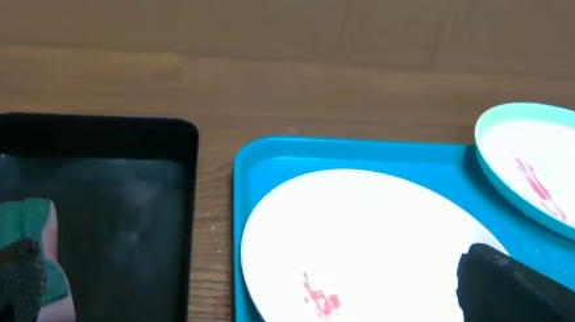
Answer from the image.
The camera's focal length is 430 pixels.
**What's the left-right separation from the fingertips to the white plate at (358, 239)? Report lengths in millimeters. Roughly is fine.**
79 mm right

**Lateral shift needed to align the end effector with the tray at (437, 164)? Report lengths in millimeters. Roughly is fine.**
180 mm right

**How far ahead of your fingertips is the white plate at (358, 239), counting only the way the gripper faces? Report lengths in millimeters. Roughly is fine.**
174 mm

